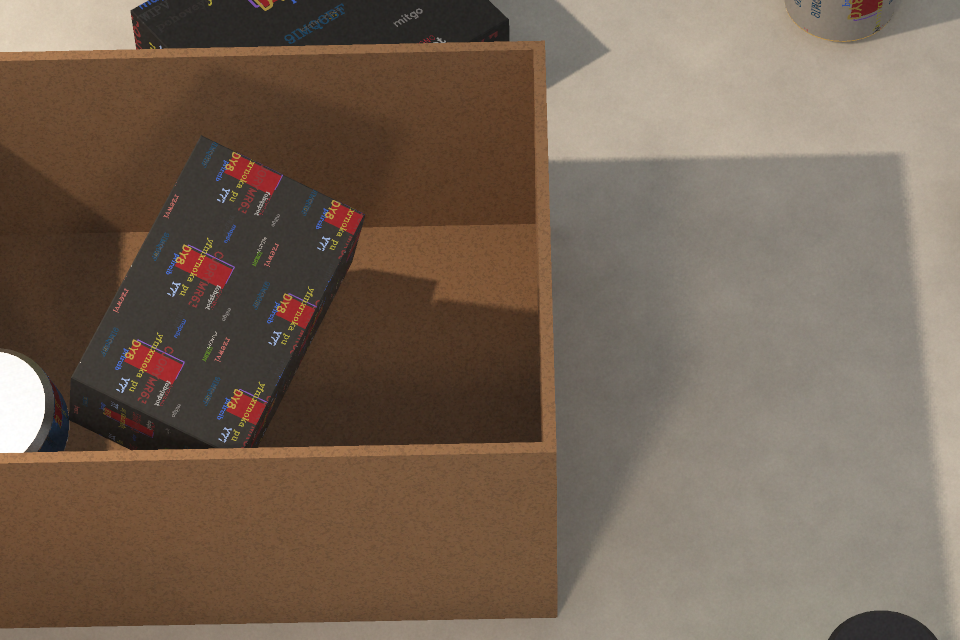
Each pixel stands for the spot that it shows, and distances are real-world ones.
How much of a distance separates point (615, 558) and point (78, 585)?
31.7 centimetres

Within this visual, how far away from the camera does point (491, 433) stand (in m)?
2.074

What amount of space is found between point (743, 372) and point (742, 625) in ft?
0.600

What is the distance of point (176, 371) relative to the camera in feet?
6.201

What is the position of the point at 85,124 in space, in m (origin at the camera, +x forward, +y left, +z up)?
(2.089, 0.242, 0.120)

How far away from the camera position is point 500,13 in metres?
2.204

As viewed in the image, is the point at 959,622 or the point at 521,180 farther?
the point at 521,180

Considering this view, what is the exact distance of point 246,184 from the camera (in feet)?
6.331

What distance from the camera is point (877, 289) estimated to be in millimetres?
2138

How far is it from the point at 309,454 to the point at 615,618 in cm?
24.0

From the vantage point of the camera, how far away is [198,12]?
86.99 inches

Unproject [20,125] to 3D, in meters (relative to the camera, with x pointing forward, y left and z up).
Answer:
(2.089, 0.282, 0.119)

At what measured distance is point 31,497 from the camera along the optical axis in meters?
1.892

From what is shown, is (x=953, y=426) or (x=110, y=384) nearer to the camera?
(x=110, y=384)

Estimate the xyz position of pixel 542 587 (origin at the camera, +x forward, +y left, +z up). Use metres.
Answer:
(1.971, -0.036, -0.155)

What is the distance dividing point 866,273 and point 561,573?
29.5cm

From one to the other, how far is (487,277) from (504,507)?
27.5cm

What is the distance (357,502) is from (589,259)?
0.324 metres

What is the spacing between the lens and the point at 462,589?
1.972m

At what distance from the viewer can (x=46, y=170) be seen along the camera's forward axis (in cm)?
212.4
